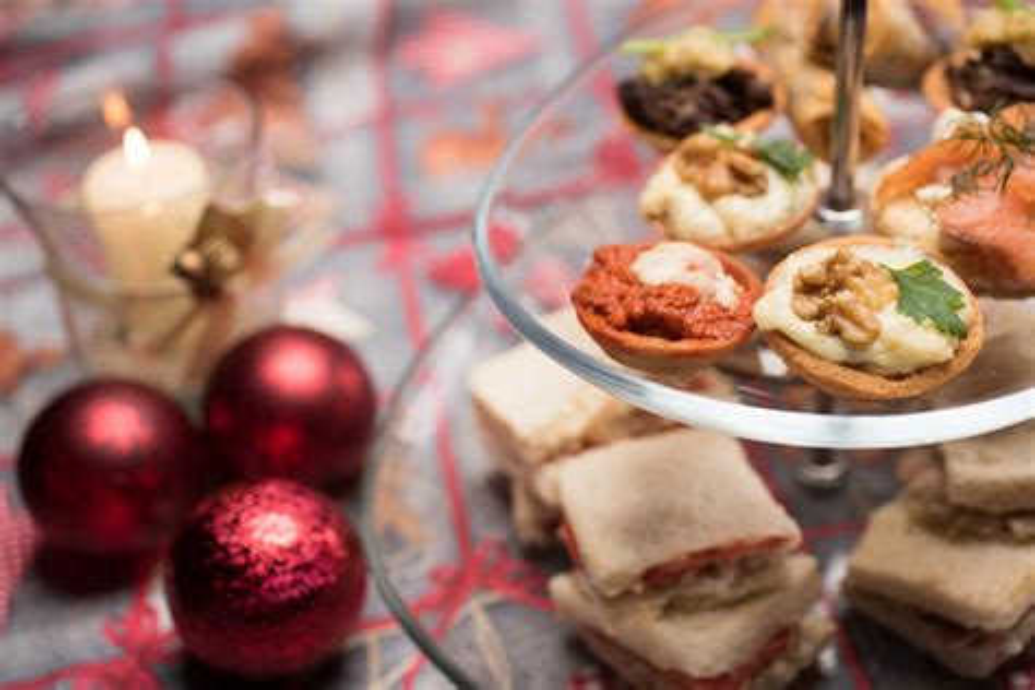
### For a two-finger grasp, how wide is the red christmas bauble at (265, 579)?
Approximately 6 cm

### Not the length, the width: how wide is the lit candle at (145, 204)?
Approximately 5 cm

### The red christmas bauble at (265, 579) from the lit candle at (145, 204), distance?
Approximately 16 cm

